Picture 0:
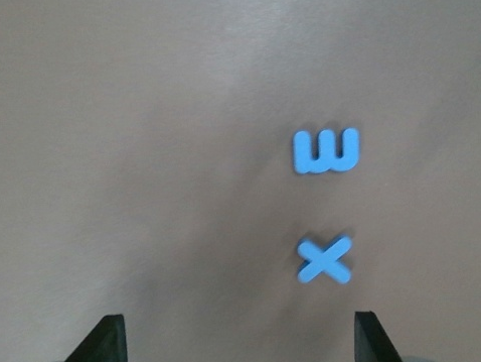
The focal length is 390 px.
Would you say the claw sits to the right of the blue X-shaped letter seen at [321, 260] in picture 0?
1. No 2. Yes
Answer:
1. No
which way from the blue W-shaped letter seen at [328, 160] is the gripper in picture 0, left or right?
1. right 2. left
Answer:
2. left
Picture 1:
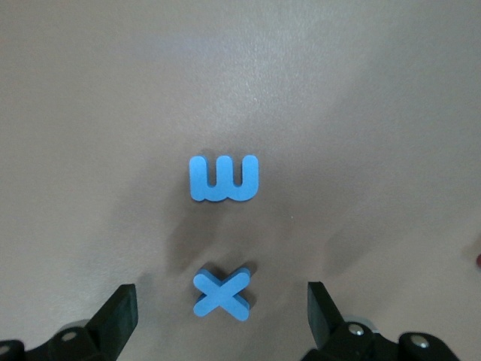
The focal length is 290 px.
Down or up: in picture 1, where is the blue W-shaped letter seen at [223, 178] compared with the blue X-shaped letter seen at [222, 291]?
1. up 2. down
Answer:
1. up
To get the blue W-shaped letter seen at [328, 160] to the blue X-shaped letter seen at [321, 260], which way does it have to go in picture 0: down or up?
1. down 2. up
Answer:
1. down
